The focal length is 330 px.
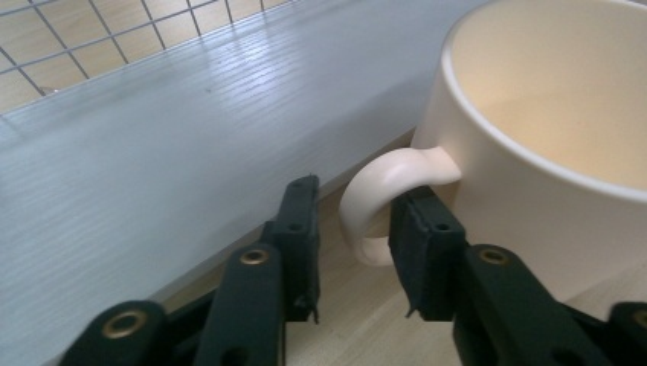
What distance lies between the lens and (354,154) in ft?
0.551

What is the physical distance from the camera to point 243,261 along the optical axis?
2.74 inches

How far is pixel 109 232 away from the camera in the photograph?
14.5cm

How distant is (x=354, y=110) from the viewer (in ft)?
0.612

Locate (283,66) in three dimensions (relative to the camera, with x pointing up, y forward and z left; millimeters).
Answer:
(74, 212, 25)

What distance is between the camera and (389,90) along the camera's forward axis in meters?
0.196

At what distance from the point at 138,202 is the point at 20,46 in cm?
20.9

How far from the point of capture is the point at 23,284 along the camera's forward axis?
133mm

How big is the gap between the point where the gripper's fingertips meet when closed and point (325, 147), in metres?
0.064

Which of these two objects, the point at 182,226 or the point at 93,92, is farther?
the point at 93,92

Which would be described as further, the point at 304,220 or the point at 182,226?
the point at 182,226

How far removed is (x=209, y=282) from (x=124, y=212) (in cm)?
5.2

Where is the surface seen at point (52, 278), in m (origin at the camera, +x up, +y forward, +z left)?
(-0.039, 0.134, 0.110)

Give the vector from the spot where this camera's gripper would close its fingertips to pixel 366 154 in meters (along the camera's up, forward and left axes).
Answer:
(0.021, 0.056, -0.012)

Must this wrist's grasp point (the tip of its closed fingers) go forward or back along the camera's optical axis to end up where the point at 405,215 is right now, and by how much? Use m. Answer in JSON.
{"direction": "back", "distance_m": 0.026}

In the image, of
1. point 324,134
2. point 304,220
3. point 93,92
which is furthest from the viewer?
point 93,92

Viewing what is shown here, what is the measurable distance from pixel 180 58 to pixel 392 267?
0.188m

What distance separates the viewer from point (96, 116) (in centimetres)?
18.8

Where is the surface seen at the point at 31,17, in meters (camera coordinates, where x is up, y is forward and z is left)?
(0.139, 0.276, 0.244)

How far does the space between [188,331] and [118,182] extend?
12.3 centimetres

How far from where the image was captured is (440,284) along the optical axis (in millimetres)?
76

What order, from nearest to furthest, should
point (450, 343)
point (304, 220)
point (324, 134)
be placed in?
point (304, 220) < point (450, 343) < point (324, 134)

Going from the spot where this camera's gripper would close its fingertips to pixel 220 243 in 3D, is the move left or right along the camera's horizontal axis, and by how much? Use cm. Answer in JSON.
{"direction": "left", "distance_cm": 5.4}

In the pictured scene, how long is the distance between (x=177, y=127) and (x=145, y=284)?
8.8 cm

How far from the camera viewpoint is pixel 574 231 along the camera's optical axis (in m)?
0.085

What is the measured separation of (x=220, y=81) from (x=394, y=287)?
15.6 cm

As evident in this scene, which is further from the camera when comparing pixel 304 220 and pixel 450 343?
pixel 450 343
